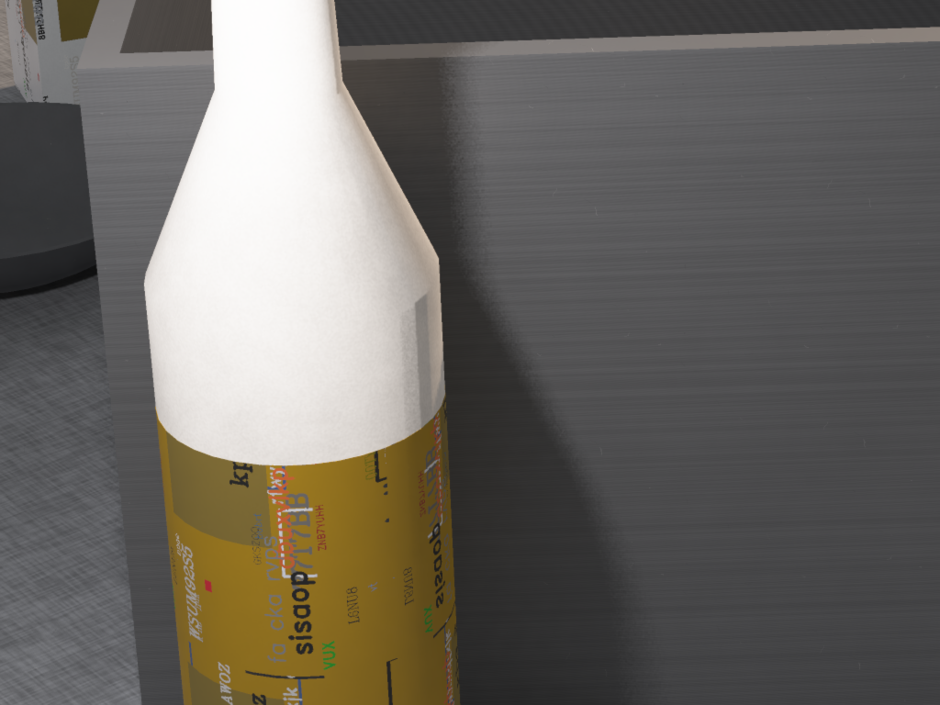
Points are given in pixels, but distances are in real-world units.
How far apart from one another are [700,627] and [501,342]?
0.365 ft

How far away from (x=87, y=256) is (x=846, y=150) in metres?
0.434

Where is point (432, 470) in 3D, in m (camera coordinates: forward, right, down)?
(0.799, -0.010, 0.031)

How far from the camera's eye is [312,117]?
756mm

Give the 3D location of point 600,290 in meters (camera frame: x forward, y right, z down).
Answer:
(0.860, 0.037, -0.017)

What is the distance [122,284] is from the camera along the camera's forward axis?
2.822ft

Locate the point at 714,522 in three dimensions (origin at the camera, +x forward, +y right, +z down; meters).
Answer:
(0.893, 0.071, 0.049)

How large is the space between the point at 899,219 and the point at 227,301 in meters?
0.201

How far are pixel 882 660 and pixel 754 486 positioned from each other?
0.072 m

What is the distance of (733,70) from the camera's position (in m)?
0.830

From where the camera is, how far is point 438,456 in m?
0.801

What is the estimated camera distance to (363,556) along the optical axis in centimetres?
79.0

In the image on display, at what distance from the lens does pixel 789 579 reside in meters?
0.902

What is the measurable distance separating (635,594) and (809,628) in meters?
0.053

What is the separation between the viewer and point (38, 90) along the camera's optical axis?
136.6 centimetres

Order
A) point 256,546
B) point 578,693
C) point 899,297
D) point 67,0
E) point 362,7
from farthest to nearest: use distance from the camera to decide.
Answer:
point 67,0, point 362,7, point 578,693, point 899,297, point 256,546

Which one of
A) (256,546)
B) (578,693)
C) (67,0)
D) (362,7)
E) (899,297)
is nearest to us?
(256,546)

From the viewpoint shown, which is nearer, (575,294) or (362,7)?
(575,294)

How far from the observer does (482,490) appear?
2.917 feet

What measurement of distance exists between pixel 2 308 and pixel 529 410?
0.388 metres

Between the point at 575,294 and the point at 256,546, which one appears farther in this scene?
the point at 575,294

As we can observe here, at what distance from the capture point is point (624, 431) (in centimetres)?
88.0
